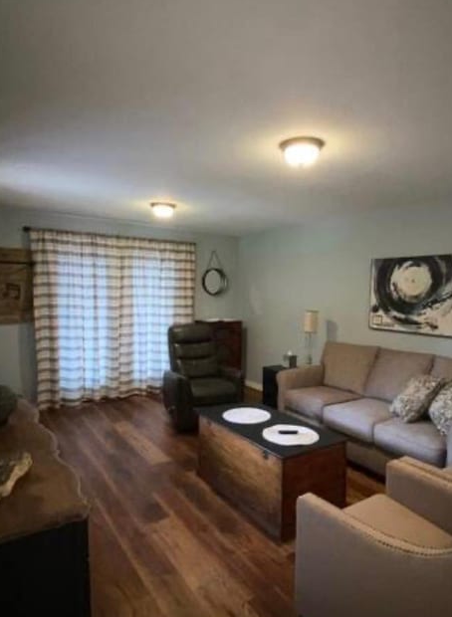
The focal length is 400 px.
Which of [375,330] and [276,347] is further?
[276,347]

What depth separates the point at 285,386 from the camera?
3.98 metres

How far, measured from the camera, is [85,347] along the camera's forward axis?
493 cm

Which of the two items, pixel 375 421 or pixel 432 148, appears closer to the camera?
pixel 432 148

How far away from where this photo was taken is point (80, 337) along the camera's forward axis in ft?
16.0

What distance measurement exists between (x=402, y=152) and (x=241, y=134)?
3.37 ft

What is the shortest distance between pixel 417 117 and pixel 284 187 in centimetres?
144

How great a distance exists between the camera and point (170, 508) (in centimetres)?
259

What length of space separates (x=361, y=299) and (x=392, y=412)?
1499 millimetres

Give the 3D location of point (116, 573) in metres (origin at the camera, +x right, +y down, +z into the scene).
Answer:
(-0.56, 1.37, 2.01)

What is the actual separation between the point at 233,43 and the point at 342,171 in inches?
64.5

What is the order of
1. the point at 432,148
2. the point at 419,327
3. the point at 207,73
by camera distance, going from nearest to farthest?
the point at 207,73 → the point at 432,148 → the point at 419,327

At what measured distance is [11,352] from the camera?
4.64m

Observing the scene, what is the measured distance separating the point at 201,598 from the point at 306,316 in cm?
328

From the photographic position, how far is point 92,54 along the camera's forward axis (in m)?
1.57

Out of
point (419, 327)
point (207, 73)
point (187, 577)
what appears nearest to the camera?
point (207, 73)

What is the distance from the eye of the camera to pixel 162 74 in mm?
1675

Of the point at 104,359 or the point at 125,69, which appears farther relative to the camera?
the point at 104,359

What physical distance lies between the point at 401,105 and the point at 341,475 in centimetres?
207

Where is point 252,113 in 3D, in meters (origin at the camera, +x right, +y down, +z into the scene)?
(0.14, -0.95, 1.99)

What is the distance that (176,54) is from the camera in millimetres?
1534

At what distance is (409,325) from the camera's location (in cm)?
375

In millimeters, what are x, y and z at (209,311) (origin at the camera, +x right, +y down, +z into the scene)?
(-231, 63, 5994)
